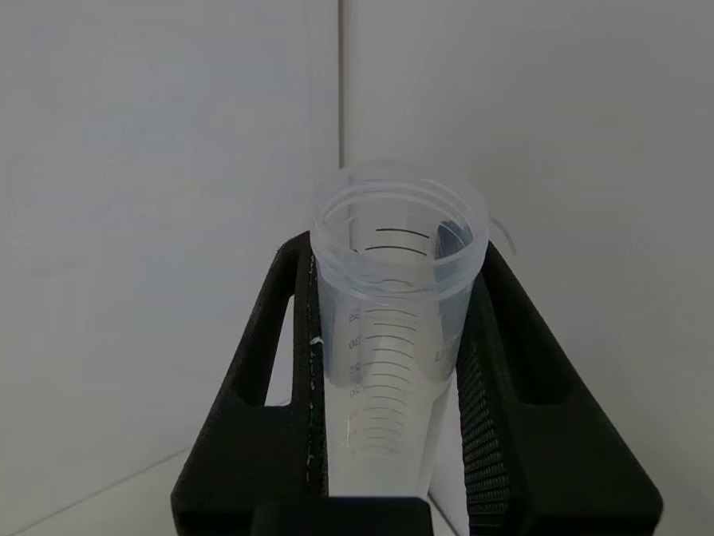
Q1. What depth would a depth sensor at the camera report for the emptied test tube @ 396,311 in m?
A1. 0.134 m.

Q2. What depth would a depth sensor at the camera report for the spot at pixel 169,79 in m?
A2. 0.212 m.

Q3. How far is the spot at pixel 166,31 from me, looking through this camera in m?
A3. 0.200 m.

Q4. Tell me if the spot at pixel 84,163 is farther away than the spot at pixel 456,268.
A4. Yep.

Q5. please estimate depth for the spot at pixel 151,88
Use m.
A5. 0.211 m.

Q6. From this vantage point, how far off is the spot at pixel 209,124 in m?
A6. 0.234 m.

Q7. From where this photo was taken, how far away is the spot at pixel 22,225 in m?
A7. 0.215 m.

